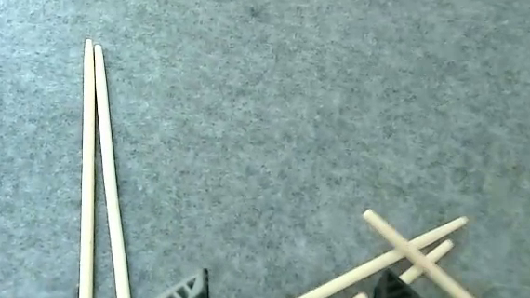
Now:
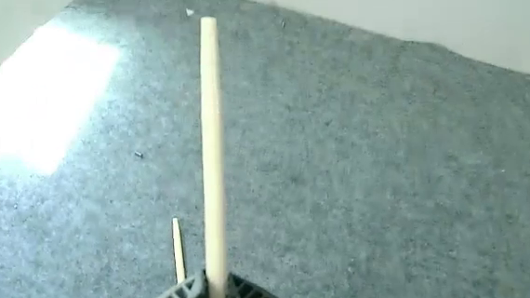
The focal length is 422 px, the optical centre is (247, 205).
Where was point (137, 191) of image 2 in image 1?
[46, 12]
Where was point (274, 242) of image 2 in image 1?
[225, 83]
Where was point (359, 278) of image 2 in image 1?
[328, 129]
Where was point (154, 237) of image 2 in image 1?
[66, 68]
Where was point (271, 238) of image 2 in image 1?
[222, 79]
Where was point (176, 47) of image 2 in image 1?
out of view
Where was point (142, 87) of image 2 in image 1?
out of view
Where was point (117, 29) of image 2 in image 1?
out of view
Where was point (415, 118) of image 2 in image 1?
out of view
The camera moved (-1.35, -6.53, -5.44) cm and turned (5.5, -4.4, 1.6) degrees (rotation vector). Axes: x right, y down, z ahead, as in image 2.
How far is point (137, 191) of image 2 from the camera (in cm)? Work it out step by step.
In image 1: (46, 12)
Lens distortion: small
With the camera's turn undone = (46, 12) rotated by (-5.5, 4.4, -1.6) degrees = (87, 69)
Parallax in y = 69 - 191 = -122 px
Pixels from centre = 69 - 205 = -136 px
Depth = (focal length × move down - pixels from centre × move ahead) / parallax = (422 × (-6.53) - (-136) × (-5.44)) / (-122) = (-2755.66 - 739.84) / (-122) = -3495.5 / (-122) = 28.7 cm
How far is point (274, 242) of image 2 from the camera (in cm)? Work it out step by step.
In image 1: (225, 83)
Lens distortion: small
With the camera's turn undone = (225, 83) rotated by (-5.5, 4.4, -1.6) degrees = (255, 126)
Parallax in y = 126 - 242 = -116 px
Pixels from centre = 126 - 205 = -79 px
Depth = (focal length × move down - pixels from centre × move ahead) / parallax = (422 × (-6.53) - (-79) × (-5.44)) / (-116) = (-2755.66 - 429.76) / (-116) = -3185.42 / (-116) = 27.5 cm
